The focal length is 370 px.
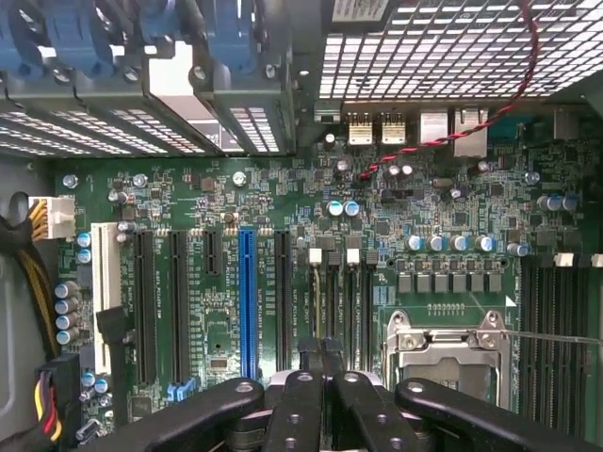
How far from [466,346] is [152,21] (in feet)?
0.712

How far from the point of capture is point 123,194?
0.712 feet

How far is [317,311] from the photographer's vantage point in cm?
21.5

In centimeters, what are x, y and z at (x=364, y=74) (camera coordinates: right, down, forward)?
(2.6, -6.3, 14.8)

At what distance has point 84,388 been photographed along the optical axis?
21.7cm

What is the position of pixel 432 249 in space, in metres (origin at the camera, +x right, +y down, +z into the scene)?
(0.075, 0.010, 0.208)

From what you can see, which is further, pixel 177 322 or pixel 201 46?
pixel 177 322

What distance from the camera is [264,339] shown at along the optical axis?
220 mm

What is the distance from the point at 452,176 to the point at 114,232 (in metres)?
0.198

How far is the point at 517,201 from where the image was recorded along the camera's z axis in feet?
0.709

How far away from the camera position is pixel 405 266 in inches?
8.56

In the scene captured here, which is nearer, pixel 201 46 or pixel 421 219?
pixel 201 46

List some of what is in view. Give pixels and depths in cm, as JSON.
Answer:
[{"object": "motherboard", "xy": [282, 206], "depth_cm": 21.8}]

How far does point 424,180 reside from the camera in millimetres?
216

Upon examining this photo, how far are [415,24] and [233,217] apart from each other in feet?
0.460

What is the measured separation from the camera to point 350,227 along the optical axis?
21.7 cm

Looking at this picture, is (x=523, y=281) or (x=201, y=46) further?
(x=523, y=281)

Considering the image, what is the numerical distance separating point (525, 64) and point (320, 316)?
156 mm
